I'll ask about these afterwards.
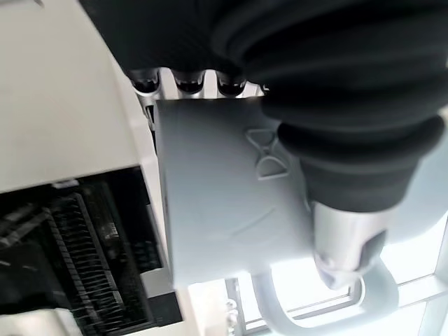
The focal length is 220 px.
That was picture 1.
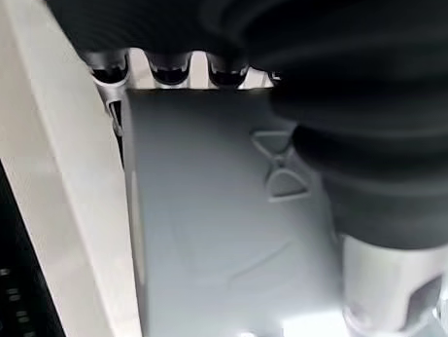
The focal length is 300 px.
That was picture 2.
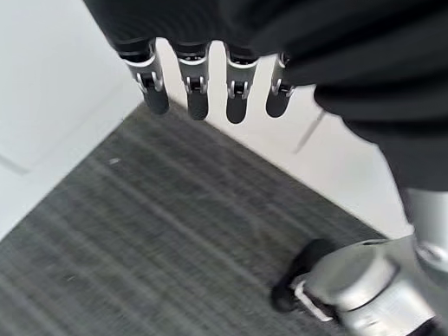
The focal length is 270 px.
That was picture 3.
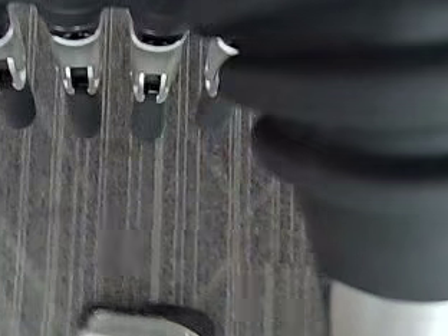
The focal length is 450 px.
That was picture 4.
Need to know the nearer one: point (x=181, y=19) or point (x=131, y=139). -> Point (x=181, y=19)
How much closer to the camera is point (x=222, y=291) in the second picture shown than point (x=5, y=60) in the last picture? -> 56 mm
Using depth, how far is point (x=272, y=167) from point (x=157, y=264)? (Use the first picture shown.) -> 716 mm
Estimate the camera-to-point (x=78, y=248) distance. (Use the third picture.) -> 630 mm
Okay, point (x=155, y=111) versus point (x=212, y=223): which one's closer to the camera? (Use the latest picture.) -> Point (x=155, y=111)
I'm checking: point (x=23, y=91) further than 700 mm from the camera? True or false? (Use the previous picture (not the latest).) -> False
